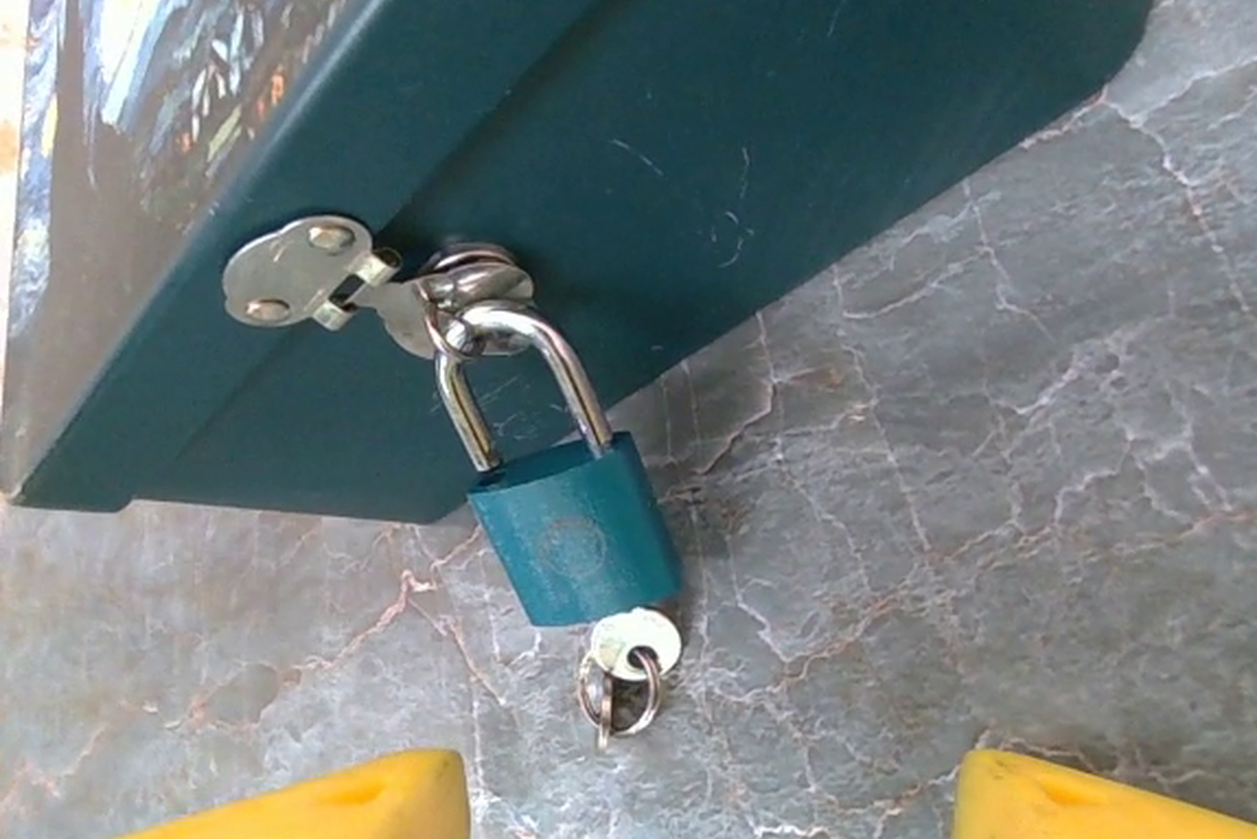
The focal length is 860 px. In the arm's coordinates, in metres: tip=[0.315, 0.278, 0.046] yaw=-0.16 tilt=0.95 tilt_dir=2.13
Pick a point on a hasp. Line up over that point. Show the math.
Hasp: at (375, 283)
Where the gripper would land: (858, 763)
Error right in the image ≈ -0.029 m
Error up in the image ≈ 0.058 m
Image right, in the arm's axes = (cos(yaw), sin(yaw)) = (cos(-0.16), sin(-0.16)) = (0.987, -0.159)
Image up, in the arm's axes = (-sin(yaw), cos(yaw)) = (0.159, 0.987)
Move = error right · image right + error up · image up = -0.029 · (0.987, -0.159) + 0.058 · (0.159, 0.987) = (-0.019, 0.062) m
Target = tip + move = (0.315, 0.278) + (-0.019, 0.062) = (0.296, 0.340) m
Distance to move = √((-0.019)² + 0.062²) = 0.065 m
Lined up before moving (within 0.02 m)? 0.065 ≥ 0.02, so no
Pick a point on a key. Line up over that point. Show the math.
Key: at (631, 647)
Where the gripper would land: (858, 763)
Error right in the image ≈ -0.041 m
Error up in the image ≈ 0.015 m
Image right, in the arm's axes = (cos(yaw), sin(yaw)) = (cos(-0.16), sin(-0.16)) = (0.987, -0.159)
Image up, in the arm's axes = (-sin(yaw), cos(yaw)) = (0.159, 0.987)
Move = error right · image right + error up · image up = -0.041 · (0.987, -0.159) + 0.015 · (0.159, 0.987) = (-0.038, 0.021) m
Target = tip + move = (0.315, 0.278) + (-0.038, 0.021) = (0.277, 0.299) m
Distance to move = √((-0.038)² + 0.021²) = 0.043 m
Lined up before moving (within 0.02 m)? 0.043 ≥ 0.02, so no
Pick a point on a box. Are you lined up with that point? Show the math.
Box: at (658, 128)
Where the gripper would land: (858, 763)
Error right in the image ≈ 0.004 m
Error up in the image ≈ 0.071 m
Image right, in the arm's axes = (cos(yaw), sin(yaw)) = (cos(-0.16), sin(-0.16)) = (0.987, -0.159)
Image up, in the arm's axes = (-sin(yaw), cos(yaw)) = (0.159, 0.987)
Move = error right · image right + error up · image up = 0.004 · (0.987, -0.159) + 0.071 · (0.159, 0.987) = (0.015, 0.069) m
Target = tip + move = (0.315, 0.278) + (0.015, 0.069) = (0.330, 0.347) m
Distance to move = √(0.015² + 0.069²) = 0.071 m
Lined up (within 0.02 m)? 0.071 ≥ 0.02, so no
